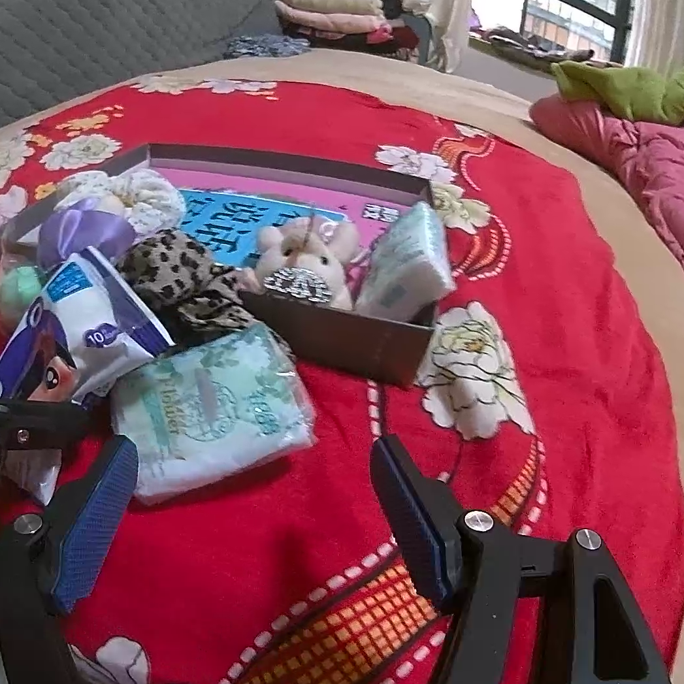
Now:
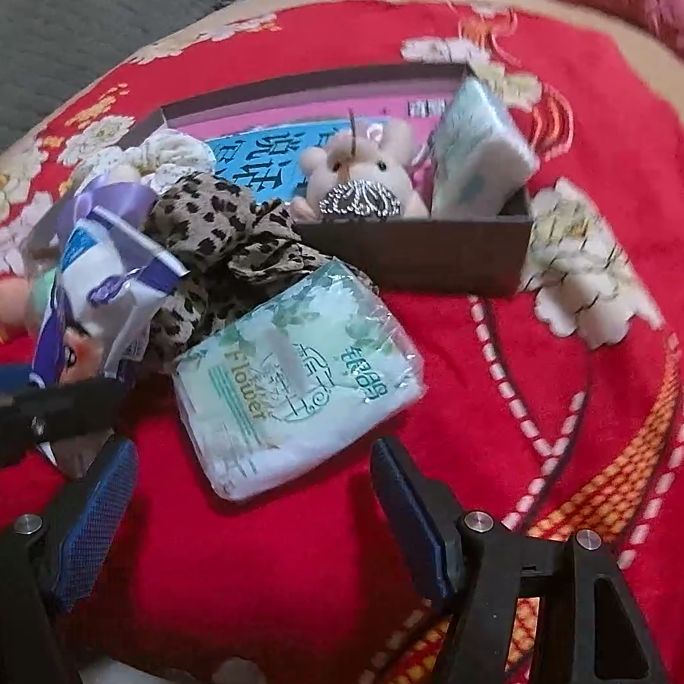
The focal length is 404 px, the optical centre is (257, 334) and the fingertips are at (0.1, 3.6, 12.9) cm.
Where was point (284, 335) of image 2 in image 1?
[208, 373]
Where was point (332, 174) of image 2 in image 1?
[282, 257]
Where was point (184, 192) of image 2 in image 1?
[161, 243]
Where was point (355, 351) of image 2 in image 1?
[260, 395]
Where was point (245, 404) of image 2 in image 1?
[165, 421]
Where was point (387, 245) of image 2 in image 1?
[312, 325]
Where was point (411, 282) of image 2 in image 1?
[325, 360]
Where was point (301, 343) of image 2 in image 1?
[219, 382]
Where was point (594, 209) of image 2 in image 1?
[498, 331]
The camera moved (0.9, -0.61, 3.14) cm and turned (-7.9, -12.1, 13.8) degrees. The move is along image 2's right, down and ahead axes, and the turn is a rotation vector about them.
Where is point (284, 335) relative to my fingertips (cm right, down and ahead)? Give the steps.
In image 1: (208, 373)
Lens distortion: too large to triangulate
Estimated depth ≈ 12.9 cm
Right of the camera = (x - centre x) · depth / focal length = (284 - 257) · 12.9 / 404 = 0.9 cm
Down from the camera = (y - centre y) · depth / focal length = (335 - 334) · 12.9 / 404 = 0.0 cm
From the fingertips = (right, down, depth) - fingertips = (0.9, 0.0, 12.9) - (0.1, 3.6, 12.9) = (0.8, -3.6, 0.0) cm
Between the fingers? no
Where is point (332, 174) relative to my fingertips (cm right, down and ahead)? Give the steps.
In image 1: (282, 257)
Lens distortion: too large to triangulate
Estimated depth ≈ 15.8 cm
Right of the camera ≈ 3.1 cm
Down from the camera ≈ -6.7 cm
From the fingertips = (right, down, depth) - fingertips = (3.1, -6.7, 15.8) - (0.1, 3.6, 12.9) = (3.0, -10.3, 2.9) cm
Between the fingers? no
